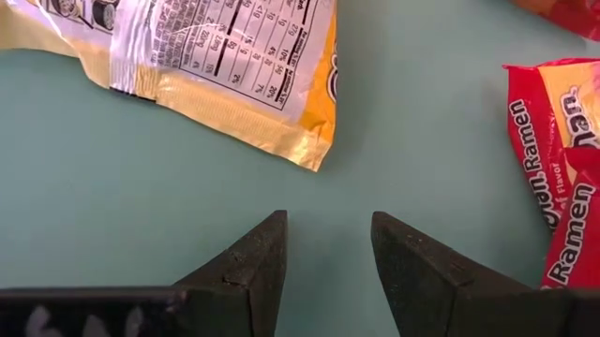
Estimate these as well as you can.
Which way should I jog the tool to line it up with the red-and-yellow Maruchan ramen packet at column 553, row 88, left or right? right
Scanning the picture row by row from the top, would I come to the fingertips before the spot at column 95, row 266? yes
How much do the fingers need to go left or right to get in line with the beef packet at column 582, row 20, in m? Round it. right: 0.19 meters
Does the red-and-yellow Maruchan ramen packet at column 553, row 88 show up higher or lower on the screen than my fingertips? higher
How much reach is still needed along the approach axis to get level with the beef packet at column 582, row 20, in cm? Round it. approx. 15 centimeters
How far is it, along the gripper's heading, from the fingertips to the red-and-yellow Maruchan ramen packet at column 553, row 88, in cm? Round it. approx. 5 centimeters
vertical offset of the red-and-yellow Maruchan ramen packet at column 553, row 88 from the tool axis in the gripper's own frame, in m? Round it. up: 0.04 meters
